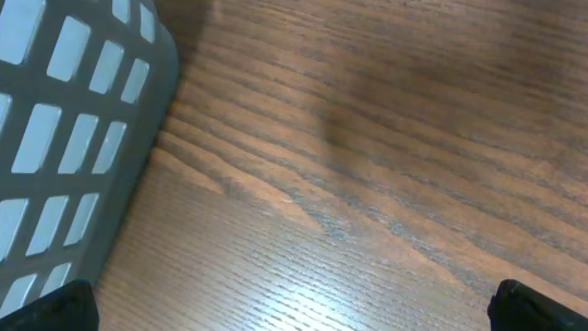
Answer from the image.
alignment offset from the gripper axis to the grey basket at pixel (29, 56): Left by 8.2 cm / up by 4.5 cm.
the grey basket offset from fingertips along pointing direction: 5.9 cm.
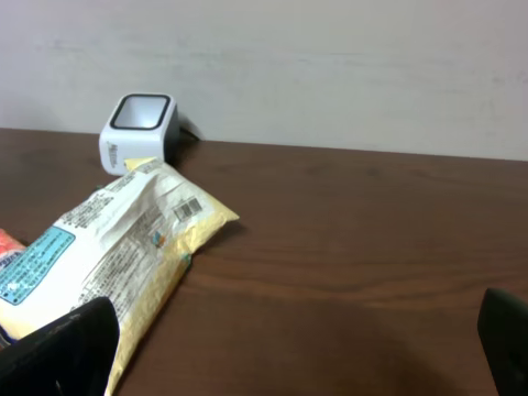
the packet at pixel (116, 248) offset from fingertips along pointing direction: 16.1 cm.
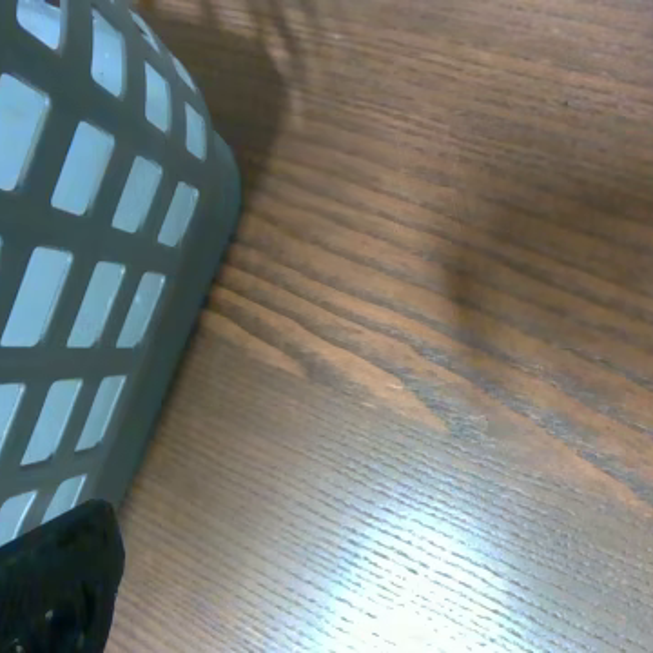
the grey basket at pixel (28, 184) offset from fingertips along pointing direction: 5.3 cm.
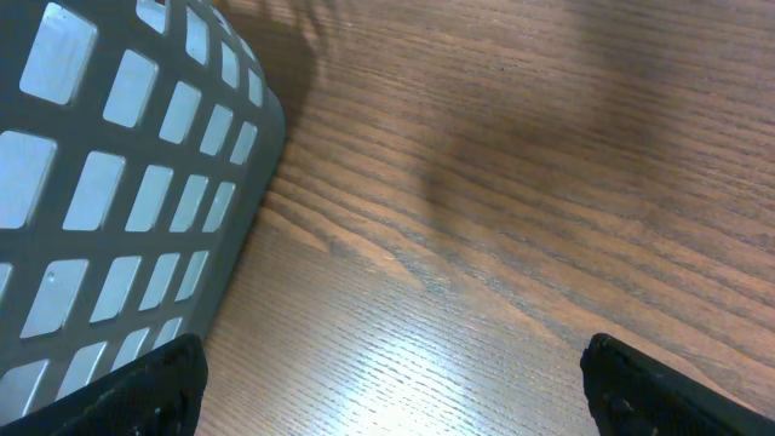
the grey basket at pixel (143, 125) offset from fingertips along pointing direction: 5.3 cm.
